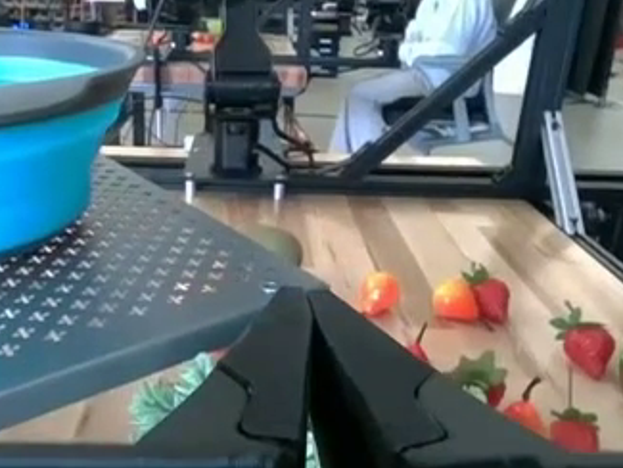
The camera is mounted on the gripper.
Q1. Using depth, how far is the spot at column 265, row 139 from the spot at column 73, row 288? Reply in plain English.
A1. Somewhere around 60.0 centimeters.

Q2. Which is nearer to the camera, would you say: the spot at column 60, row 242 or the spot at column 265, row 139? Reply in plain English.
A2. The spot at column 60, row 242 sits closer.

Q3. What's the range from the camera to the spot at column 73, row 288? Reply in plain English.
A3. Around 25.3 centimeters.

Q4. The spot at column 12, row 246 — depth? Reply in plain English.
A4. I'd estimate 25.6 centimeters.

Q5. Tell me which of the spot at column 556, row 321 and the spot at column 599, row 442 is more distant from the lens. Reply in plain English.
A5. The spot at column 556, row 321 is more distant.

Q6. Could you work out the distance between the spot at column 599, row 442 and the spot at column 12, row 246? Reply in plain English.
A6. Straight line: 37.5 centimeters.

